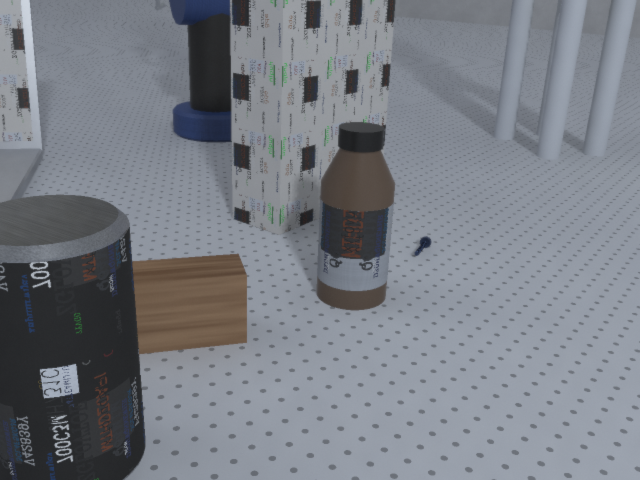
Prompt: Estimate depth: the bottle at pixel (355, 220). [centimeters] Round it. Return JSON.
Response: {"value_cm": 44}

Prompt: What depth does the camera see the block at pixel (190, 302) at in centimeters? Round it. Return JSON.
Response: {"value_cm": 40}

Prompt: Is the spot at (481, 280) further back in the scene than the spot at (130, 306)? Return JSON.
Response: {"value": true}

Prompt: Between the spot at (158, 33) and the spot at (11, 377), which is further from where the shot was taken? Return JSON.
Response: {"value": "spot at (158, 33)"}

